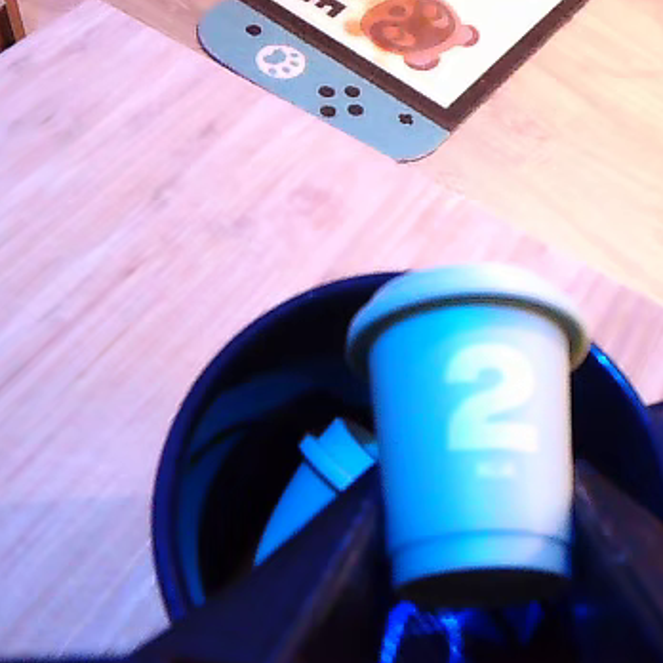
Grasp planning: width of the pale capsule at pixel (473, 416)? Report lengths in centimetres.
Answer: around 3 cm
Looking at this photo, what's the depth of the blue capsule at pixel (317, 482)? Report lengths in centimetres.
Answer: around 17 cm
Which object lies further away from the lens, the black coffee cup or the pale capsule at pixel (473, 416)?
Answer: the black coffee cup
